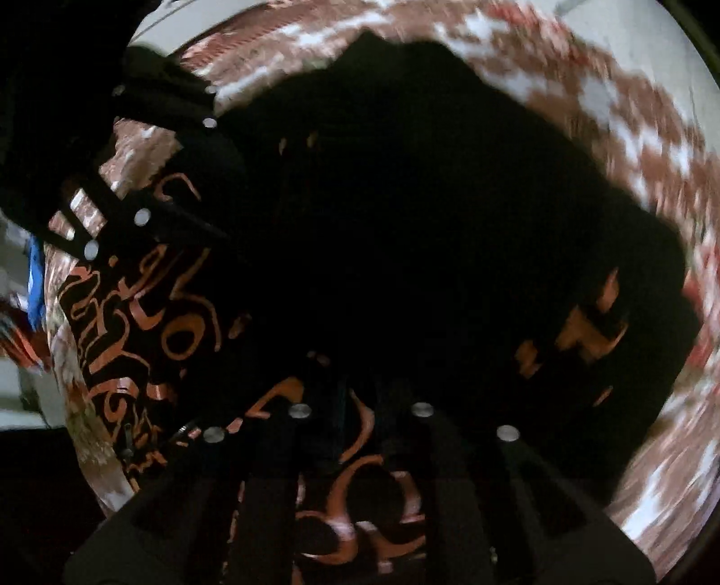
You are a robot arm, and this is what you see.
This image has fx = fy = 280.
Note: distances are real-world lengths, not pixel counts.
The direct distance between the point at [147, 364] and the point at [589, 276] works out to 39.3 centimeters.
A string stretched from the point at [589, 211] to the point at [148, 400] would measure 44.7 centimeters.
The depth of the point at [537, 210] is 20.3 centimeters.
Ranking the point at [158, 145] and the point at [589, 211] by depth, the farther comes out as the point at [158, 145].
